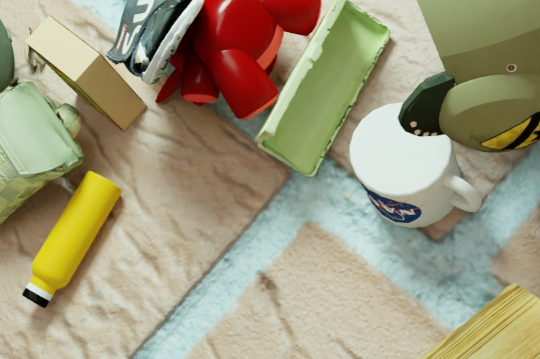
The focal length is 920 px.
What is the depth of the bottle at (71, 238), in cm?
96.8
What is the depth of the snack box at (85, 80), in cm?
101.5
